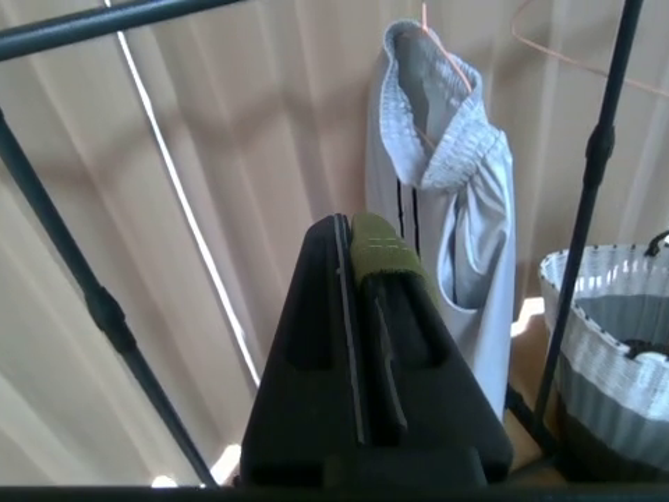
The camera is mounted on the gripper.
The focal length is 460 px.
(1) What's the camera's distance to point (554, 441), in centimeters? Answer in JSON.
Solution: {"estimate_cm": 109.6}
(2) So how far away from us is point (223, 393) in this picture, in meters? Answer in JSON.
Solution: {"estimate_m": 1.068}
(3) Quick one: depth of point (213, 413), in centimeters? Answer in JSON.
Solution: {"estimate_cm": 113.4}
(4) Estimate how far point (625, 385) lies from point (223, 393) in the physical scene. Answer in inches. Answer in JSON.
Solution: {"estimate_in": 32.4}
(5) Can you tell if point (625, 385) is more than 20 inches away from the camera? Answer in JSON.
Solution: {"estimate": true}
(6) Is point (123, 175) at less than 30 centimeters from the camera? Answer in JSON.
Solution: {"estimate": false}
